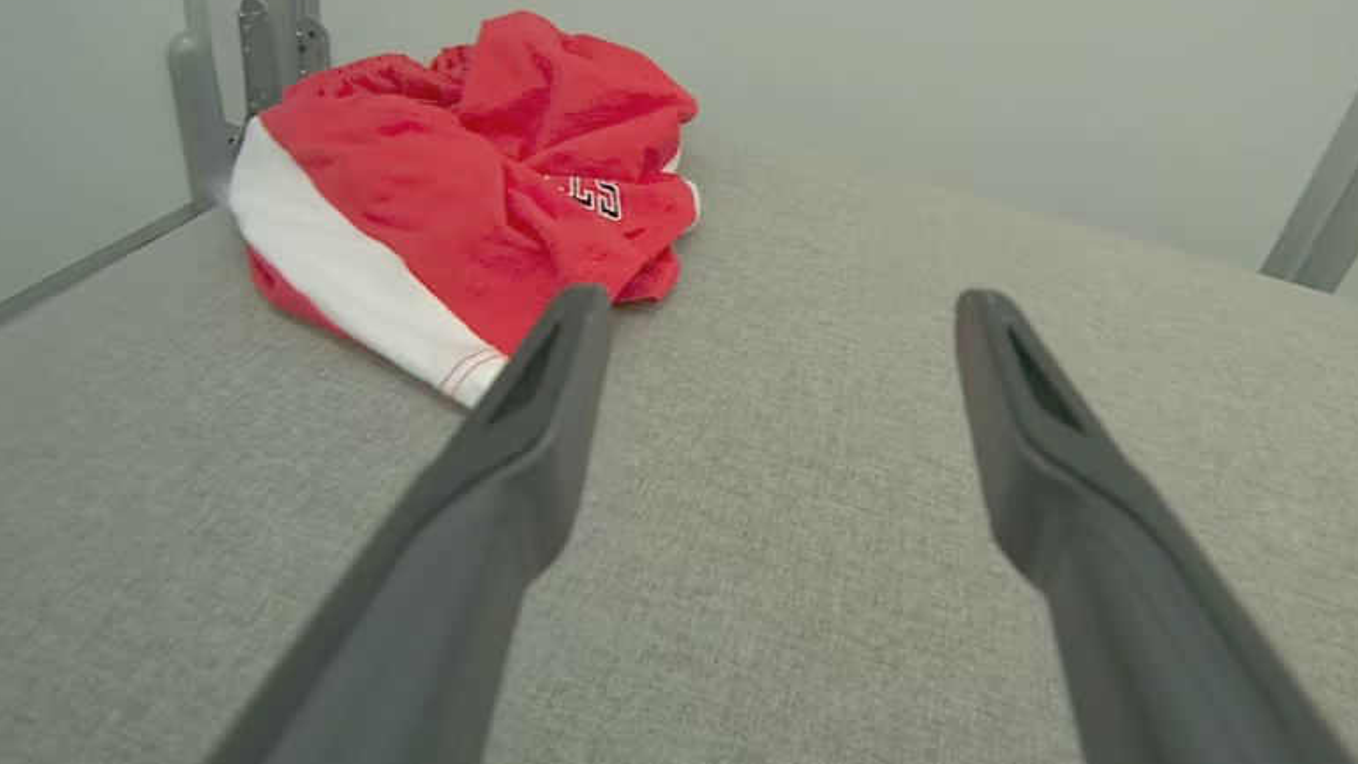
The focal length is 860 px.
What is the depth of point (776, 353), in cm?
32.2
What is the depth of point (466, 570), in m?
0.071
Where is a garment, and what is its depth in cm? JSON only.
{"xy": [461, 184], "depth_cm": 32.9}
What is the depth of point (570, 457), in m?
0.086
